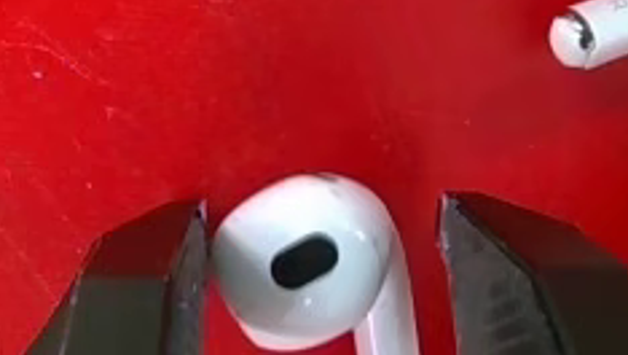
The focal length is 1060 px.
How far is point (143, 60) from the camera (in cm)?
10.4
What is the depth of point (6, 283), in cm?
10.8
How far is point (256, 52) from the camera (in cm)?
10.7
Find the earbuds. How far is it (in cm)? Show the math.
Position in the image: (315, 264)
Edge pixels: (265, 349), (406, 278)
Size in pixels = sqrt((406 - 265)^2 + (349 - 278)^2) = 158 px
Actual size ≈ 1.6 cm
Depth = focal length * actual size / size in pixels = 1060 * 1.6 / 158 = 10.7 cm
